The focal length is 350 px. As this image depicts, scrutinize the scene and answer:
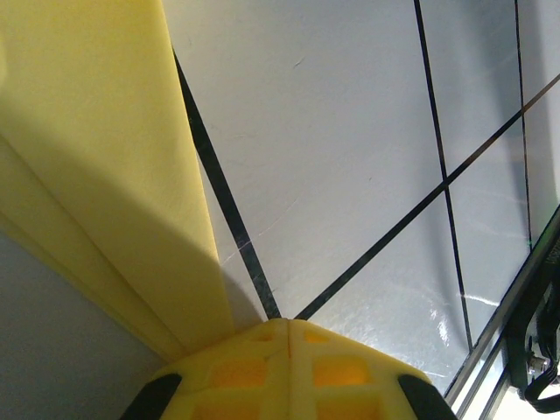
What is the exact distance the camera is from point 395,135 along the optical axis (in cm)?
12.2

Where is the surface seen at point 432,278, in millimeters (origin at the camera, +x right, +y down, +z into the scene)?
(66, 29, 148)

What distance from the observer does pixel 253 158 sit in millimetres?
85

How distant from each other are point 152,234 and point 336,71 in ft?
0.228

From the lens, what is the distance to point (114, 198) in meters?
0.062

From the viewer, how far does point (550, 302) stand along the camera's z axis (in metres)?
0.248

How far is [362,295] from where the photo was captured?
11.8 centimetres

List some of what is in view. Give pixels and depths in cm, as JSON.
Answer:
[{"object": "paper", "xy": [96, 157], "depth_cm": 6.0}]

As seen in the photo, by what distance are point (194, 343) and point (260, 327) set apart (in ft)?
0.055

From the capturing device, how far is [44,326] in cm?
6.0

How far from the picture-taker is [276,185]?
90 millimetres

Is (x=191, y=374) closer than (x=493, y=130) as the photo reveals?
Yes

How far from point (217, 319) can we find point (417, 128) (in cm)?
10.1

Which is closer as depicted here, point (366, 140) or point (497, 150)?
point (366, 140)

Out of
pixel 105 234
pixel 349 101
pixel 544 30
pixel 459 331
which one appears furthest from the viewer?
pixel 544 30

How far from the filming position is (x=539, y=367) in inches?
9.52

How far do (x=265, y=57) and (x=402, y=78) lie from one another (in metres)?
0.060

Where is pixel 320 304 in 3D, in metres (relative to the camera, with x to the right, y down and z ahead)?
(0.013, 0.028, 0.105)
